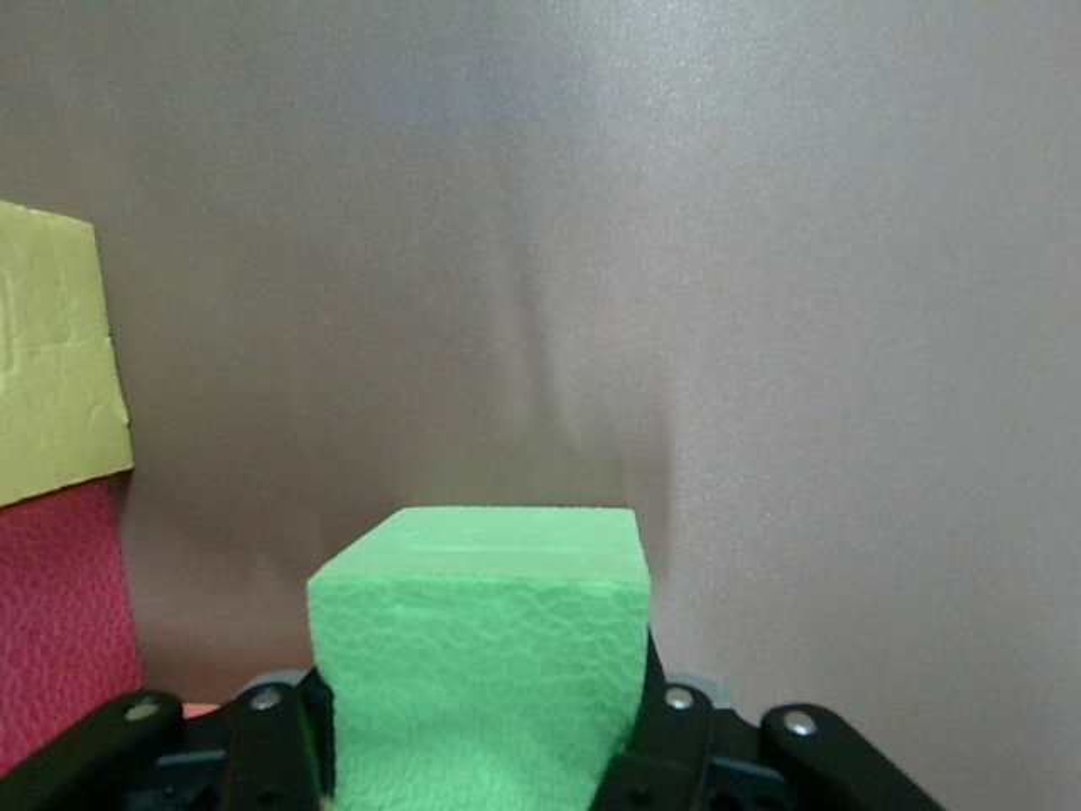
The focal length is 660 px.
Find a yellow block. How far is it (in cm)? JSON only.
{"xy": [61, 404], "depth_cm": 14.7}
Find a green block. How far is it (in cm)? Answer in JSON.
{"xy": [478, 632], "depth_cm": 10.8}
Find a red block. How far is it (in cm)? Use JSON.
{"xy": [70, 658], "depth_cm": 15.3}
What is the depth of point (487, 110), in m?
0.158
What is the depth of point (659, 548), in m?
0.171
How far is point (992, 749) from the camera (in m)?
0.177
